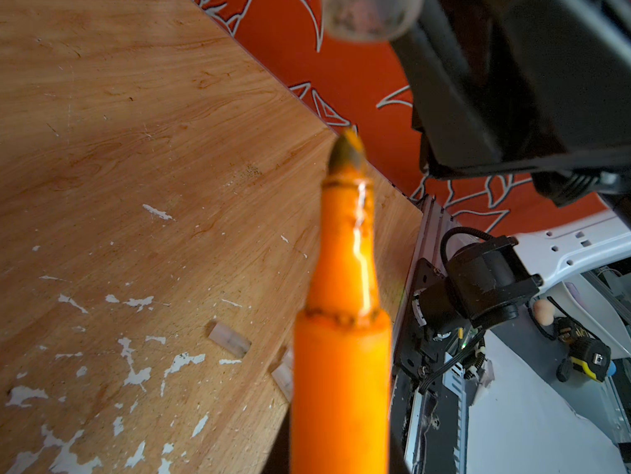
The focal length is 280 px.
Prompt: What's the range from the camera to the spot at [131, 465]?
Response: The camera is 194 mm from the spot at [131, 465].

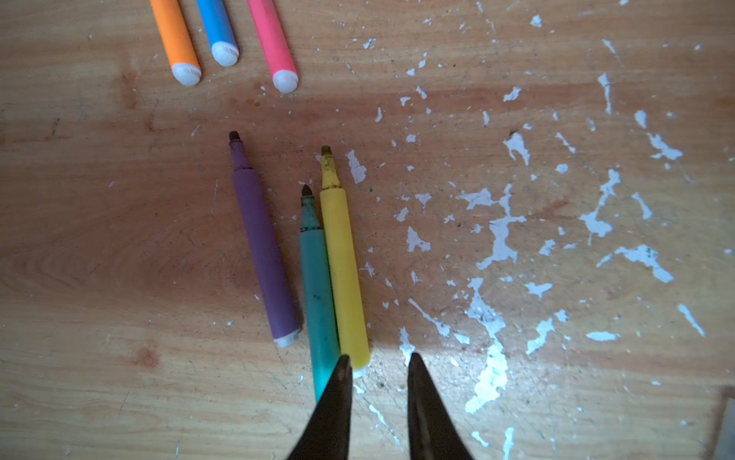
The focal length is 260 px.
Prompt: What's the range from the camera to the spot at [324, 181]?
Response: The camera is 152 mm from the spot at [324, 181].

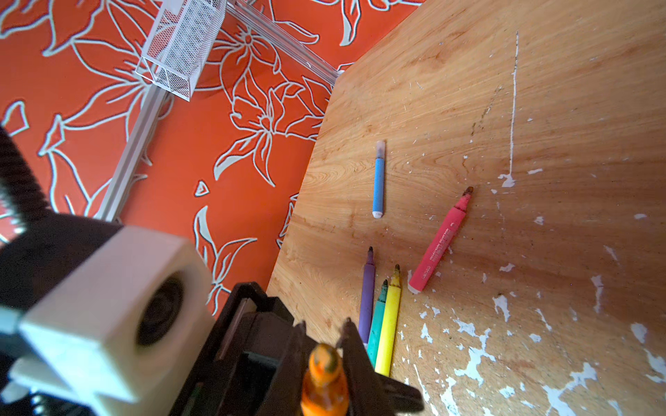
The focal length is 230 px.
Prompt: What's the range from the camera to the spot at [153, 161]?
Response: The camera is 593 mm from the spot at [153, 161].

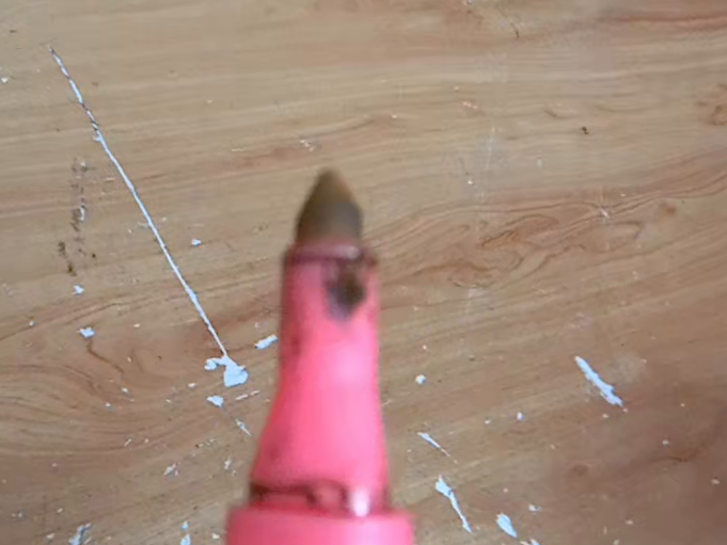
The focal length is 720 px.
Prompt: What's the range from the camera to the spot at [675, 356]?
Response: The camera is 373 mm from the spot at [675, 356].

